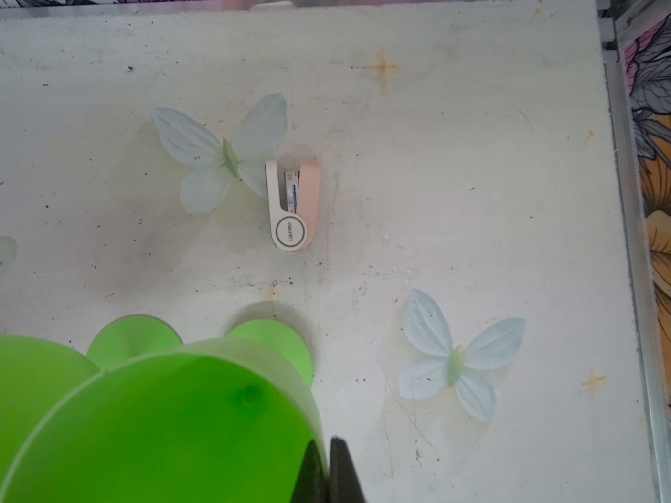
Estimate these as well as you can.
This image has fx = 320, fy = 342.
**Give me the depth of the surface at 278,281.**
25.4 centimetres

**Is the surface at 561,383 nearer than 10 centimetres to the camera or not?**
no

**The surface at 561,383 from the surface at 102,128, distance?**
42.3 centimetres

